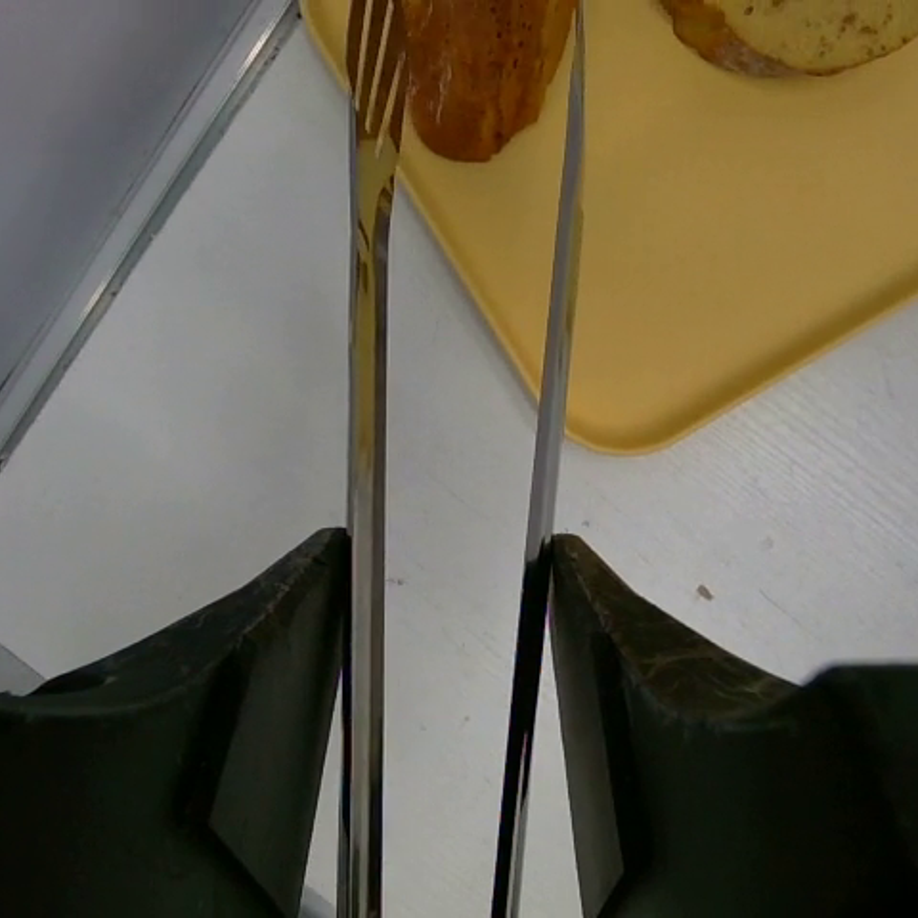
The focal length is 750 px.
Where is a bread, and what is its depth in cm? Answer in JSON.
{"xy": [746, 37], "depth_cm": 23.5}
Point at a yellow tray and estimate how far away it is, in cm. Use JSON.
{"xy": [764, 215], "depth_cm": 26.5}
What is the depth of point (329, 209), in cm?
28.2
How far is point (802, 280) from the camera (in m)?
0.27
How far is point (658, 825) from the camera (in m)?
0.06
